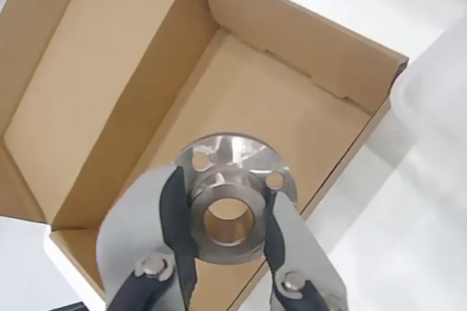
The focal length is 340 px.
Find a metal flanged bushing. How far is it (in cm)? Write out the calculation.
Location: (230, 171)
Opposite edges: (226, 133), (255, 258)
Apparent size = √((255 − 226)² + (258 − 133)²) = 128 px
Real size ≈ 5.3 cm
Depth = focal length × real size ÷ apparent size = 340 × 5.3 ÷ 128 = 14.1 cm
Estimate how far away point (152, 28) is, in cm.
32.6
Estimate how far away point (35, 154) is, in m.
0.405
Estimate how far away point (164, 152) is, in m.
0.382
